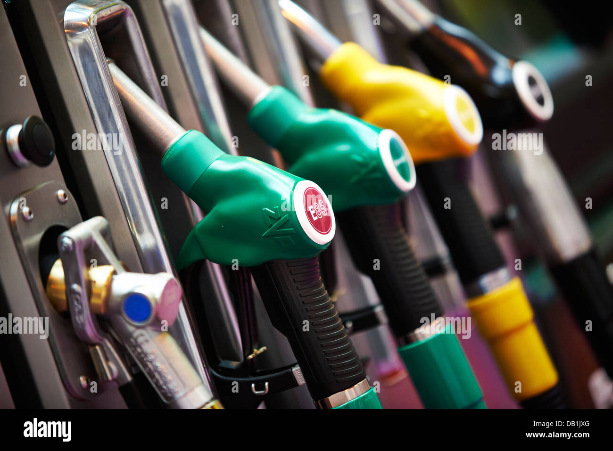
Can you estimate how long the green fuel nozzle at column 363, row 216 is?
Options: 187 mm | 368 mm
368 mm
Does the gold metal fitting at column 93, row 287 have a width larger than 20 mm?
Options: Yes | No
Yes
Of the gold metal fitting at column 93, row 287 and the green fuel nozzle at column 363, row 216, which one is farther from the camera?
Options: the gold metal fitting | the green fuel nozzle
the green fuel nozzle
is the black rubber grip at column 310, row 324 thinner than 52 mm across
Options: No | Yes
Yes
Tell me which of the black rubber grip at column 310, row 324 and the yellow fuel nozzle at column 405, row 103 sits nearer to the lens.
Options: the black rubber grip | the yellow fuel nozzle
the black rubber grip
